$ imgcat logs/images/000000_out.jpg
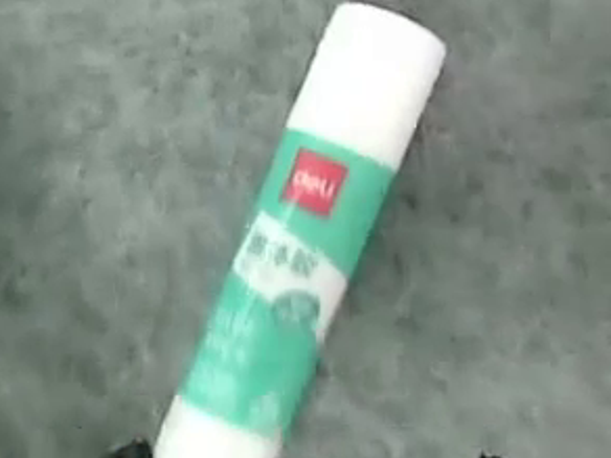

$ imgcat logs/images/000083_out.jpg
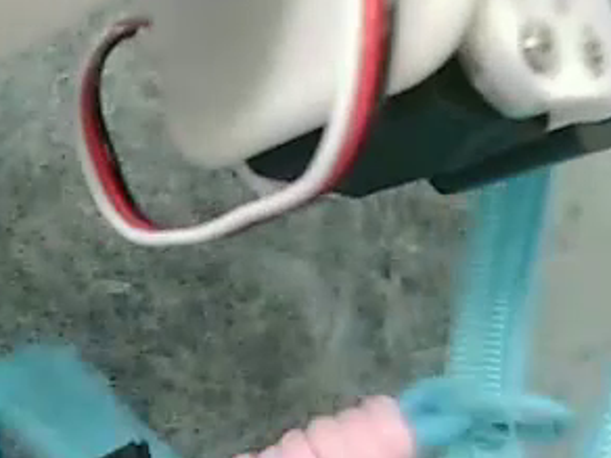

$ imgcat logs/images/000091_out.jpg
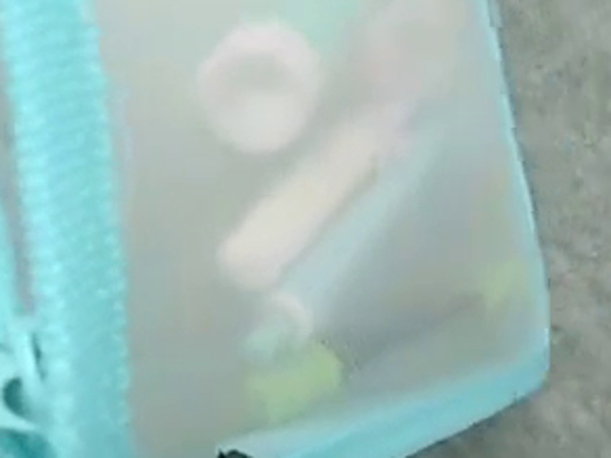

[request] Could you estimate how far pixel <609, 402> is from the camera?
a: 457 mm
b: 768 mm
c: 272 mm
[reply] c: 272 mm
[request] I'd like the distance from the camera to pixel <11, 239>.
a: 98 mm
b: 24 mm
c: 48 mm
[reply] a: 98 mm
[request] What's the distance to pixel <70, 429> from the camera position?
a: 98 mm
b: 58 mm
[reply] a: 98 mm
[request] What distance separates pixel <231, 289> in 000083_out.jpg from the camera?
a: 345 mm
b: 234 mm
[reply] b: 234 mm
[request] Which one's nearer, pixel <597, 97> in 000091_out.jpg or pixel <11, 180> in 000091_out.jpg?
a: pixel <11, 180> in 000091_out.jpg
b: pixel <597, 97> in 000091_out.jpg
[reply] a: pixel <11, 180> in 000091_out.jpg
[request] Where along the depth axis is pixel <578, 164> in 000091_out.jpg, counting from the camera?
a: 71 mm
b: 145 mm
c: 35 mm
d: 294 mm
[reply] d: 294 mm
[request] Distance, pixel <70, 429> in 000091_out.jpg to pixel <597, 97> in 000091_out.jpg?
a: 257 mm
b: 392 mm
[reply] a: 257 mm
